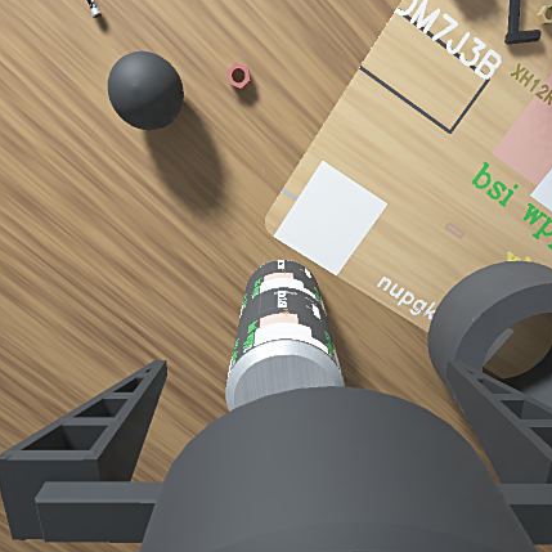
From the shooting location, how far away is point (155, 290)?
0.318 m

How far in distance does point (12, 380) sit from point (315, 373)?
27.4cm

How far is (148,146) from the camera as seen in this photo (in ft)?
0.940

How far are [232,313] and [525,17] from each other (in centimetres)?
26.5

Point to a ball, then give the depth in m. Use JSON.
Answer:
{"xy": [146, 90], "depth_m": 0.237}

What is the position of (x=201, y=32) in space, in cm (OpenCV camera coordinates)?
(-4.5, -14.8, 26.6)

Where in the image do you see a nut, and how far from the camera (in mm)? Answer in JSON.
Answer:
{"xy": [232, 71], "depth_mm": 266}

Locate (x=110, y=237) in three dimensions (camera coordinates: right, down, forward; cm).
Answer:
(-11.6, -2.7, 30.6)

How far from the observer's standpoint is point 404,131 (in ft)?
0.927

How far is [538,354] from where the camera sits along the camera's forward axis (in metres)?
0.332

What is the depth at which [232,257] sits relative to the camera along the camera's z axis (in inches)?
12.20

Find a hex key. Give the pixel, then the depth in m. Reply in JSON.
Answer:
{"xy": [515, 5], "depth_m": 0.255}

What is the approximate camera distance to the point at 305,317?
215mm

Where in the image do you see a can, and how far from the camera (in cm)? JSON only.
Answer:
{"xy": [281, 336], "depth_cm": 19.0}

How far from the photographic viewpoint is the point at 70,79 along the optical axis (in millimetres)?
274

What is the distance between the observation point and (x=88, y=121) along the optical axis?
0.282m

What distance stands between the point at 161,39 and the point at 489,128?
0.214 m
